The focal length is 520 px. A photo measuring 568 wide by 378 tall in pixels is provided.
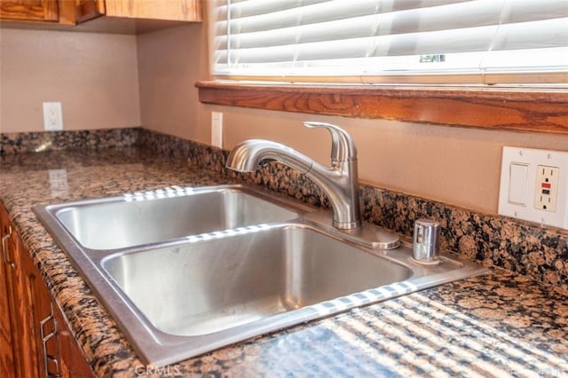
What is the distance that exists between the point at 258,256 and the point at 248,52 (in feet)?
2.23

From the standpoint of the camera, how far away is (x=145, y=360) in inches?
22.8

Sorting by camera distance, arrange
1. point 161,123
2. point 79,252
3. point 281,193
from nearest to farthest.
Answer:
point 79,252
point 281,193
point 161,123

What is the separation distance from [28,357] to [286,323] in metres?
0.93

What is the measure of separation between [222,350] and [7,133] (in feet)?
5.98

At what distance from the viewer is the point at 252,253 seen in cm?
110

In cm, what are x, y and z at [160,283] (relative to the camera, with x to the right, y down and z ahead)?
(-24, 18, 101)

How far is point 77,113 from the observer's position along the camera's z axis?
220 centimetres

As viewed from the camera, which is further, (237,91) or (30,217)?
(237,91)

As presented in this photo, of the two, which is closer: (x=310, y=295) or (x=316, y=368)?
(x=316, y=368)

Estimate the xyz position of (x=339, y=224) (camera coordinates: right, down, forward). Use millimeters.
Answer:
(112, 72, 1057)

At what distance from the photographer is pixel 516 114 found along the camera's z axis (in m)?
0.79

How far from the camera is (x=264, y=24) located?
144cm

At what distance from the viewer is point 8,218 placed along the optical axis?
129cm

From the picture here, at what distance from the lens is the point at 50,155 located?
80.0 inches

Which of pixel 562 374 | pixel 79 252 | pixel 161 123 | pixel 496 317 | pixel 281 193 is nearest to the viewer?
pixel 562 374

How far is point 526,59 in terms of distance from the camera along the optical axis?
819 millimetres

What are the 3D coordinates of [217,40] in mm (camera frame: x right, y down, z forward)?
(-211, -474, 1671)

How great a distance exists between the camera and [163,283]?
1.02 metres

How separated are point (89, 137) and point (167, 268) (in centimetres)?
142

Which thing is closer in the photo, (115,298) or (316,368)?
(316,368)

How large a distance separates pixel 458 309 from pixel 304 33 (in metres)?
0.82

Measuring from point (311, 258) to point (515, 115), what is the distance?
1.64 ft
